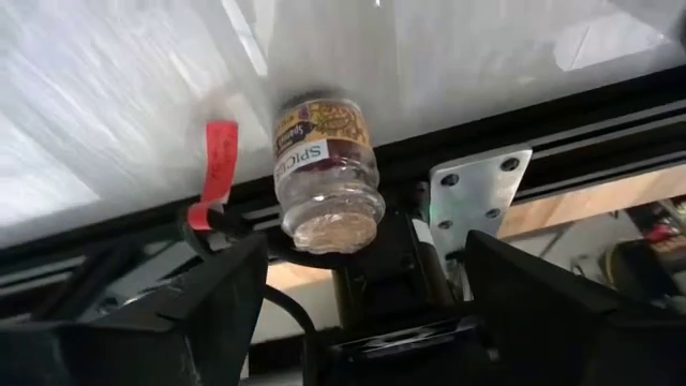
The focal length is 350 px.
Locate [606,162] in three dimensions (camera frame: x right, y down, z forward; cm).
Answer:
(16.2, -1.7, 21.0)

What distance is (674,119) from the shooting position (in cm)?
17.5

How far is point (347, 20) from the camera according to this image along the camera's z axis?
11.9 centimetres

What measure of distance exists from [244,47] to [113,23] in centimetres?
4.0

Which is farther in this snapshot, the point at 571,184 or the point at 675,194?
the point at 675,194

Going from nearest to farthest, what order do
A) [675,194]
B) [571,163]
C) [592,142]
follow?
[592,142] < [571,163] < [675,194]

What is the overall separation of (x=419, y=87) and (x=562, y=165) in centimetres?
12.3

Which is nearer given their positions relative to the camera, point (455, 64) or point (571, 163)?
point (455, 64)

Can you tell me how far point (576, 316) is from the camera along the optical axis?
64 millimetres

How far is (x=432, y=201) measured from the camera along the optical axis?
188 mm

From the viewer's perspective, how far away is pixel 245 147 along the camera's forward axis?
0.162 m

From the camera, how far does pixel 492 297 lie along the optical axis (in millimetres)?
91

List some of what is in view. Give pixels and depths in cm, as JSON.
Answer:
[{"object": "round tan-topped spice jar", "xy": [326, 176], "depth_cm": 12.2}, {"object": "black frame rail", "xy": [515, 118], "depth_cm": 17.3}, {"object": "red tag", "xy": [214, 171], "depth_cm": 15.0}]

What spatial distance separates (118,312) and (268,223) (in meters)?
0.129

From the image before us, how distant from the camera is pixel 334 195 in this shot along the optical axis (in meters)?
0.120

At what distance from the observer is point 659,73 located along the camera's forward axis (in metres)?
0.167

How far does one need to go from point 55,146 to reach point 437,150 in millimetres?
170

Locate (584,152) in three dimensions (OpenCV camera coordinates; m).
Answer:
(0.147, -0.023, 0.207)
